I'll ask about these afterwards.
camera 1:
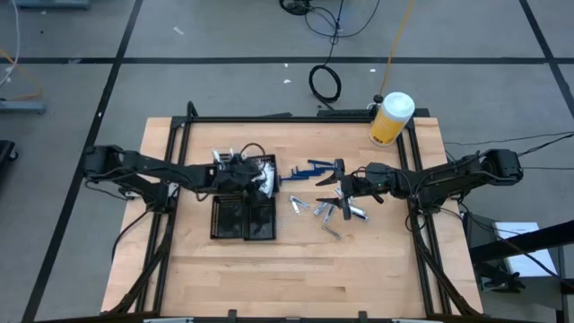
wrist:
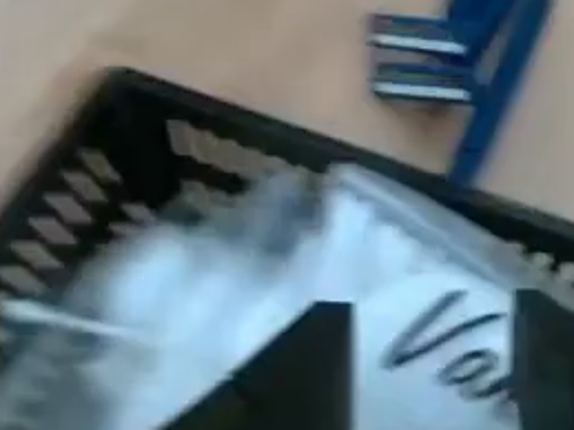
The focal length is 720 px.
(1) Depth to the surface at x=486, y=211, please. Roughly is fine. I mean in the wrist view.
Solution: Roughly 16 centimeters from the viewpoint.
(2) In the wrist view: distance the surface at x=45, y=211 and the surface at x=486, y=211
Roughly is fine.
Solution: My estimate is 10 centimeters.
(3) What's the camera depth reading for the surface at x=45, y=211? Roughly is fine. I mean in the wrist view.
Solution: The camera is 17 centimeters from the surface at x=45, y=211.
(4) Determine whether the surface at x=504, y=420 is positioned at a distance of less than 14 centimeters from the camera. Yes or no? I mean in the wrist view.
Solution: Yes.
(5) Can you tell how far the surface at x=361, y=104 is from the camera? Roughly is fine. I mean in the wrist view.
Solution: 24 centimeters, roughly.
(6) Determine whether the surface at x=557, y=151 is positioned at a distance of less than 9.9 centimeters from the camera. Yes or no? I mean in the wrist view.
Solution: No.
